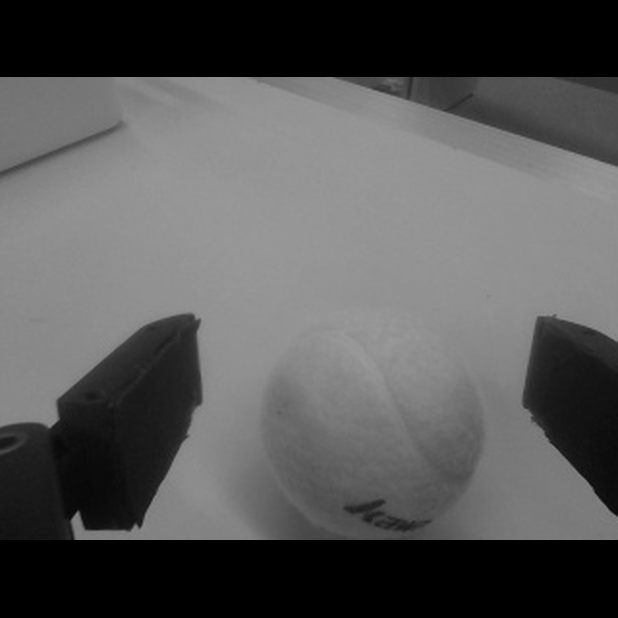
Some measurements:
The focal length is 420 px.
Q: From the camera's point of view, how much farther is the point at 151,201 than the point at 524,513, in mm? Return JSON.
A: {"estimate_mm": 121}
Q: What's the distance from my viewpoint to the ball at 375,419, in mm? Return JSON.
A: {"estimate_mm": 101}
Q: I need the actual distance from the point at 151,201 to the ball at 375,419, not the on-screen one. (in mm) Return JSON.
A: {"estimate_mm": 220}
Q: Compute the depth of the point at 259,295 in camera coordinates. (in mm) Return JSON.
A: {"estimate_mm": 211}
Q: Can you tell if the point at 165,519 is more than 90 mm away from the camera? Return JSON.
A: {"estimate": true}
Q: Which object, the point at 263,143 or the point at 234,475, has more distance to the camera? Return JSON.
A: {"estimate": "point at 263,143"}
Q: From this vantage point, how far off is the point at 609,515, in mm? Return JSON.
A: {"estimate_mm": 141}
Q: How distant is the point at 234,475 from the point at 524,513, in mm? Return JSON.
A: {"estimate_mm": 103}
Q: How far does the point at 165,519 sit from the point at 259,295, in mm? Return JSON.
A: {"estimate_mm": 106}
